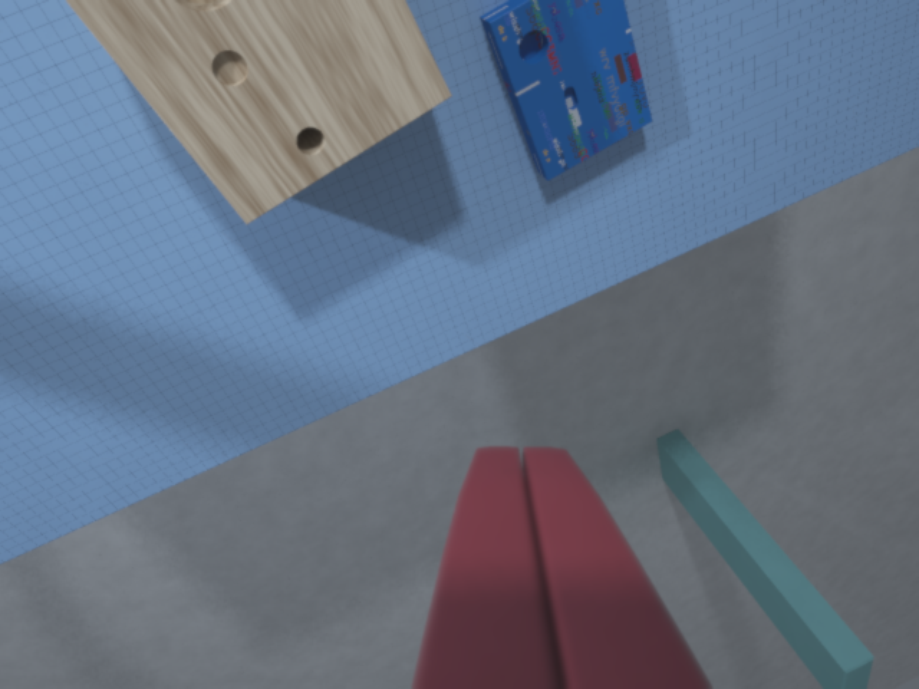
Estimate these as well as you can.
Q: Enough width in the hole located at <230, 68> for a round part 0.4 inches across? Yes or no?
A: Yes.
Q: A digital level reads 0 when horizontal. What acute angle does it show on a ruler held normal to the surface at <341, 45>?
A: 90 deg.
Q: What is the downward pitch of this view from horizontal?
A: 50 deg.
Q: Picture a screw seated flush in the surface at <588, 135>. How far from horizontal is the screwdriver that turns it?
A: 90 deg.
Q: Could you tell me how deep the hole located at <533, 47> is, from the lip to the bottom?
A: 0.4 inches.
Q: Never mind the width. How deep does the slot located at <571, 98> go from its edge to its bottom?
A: 0.2 inches.
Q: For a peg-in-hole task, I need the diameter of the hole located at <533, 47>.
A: 0.8 inches.
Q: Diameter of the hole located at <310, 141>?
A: 0.6 inches.
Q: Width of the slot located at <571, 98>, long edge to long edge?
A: 0.3 inches.
